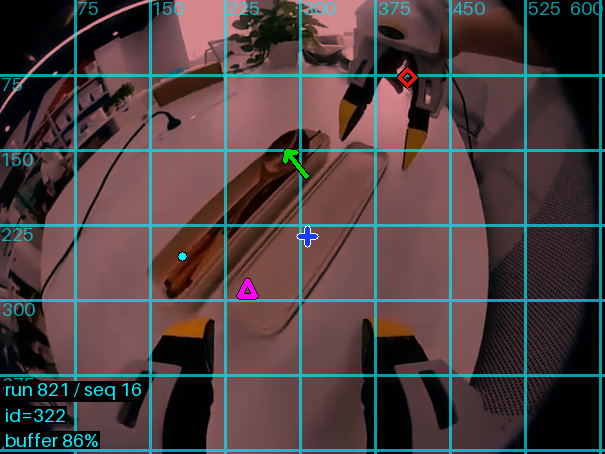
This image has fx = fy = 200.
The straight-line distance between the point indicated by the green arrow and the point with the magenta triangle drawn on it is thirteen centimetres.
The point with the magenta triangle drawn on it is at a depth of fifteen centimetres.
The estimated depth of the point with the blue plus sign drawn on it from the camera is seventeen centimetres.
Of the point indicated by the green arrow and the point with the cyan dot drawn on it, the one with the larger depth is the point indicated by the green arrow.
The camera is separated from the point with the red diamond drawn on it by fourteen centimetres.
